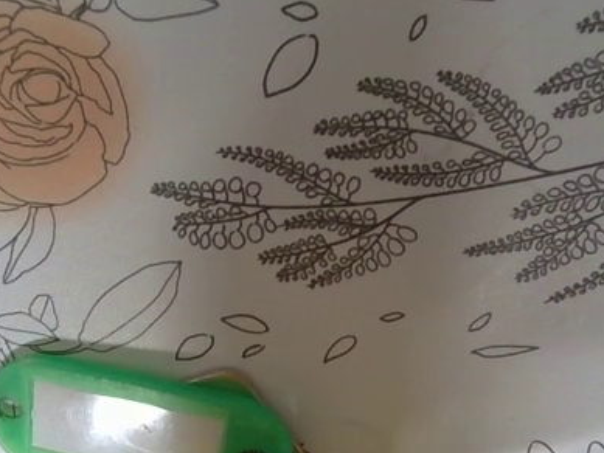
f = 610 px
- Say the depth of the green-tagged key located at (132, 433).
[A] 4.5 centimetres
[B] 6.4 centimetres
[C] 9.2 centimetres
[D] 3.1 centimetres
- C
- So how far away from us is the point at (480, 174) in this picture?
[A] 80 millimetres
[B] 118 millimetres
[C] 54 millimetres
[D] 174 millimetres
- A
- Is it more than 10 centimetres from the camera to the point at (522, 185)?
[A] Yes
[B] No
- B
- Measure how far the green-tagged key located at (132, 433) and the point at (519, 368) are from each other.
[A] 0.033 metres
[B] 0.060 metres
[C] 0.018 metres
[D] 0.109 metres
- B
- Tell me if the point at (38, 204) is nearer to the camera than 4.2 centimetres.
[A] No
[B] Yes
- A
